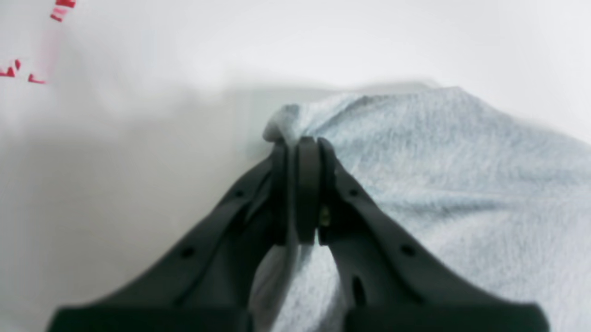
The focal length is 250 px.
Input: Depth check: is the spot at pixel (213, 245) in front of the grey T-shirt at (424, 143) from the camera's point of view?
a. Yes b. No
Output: a
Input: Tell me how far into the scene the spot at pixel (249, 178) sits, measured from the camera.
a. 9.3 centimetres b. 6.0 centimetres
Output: a
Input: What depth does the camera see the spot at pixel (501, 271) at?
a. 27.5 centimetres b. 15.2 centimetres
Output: b
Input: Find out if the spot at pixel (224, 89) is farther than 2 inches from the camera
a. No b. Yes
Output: b
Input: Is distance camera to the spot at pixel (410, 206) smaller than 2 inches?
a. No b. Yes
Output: a
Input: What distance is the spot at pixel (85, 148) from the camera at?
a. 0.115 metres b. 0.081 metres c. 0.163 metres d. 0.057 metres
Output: a
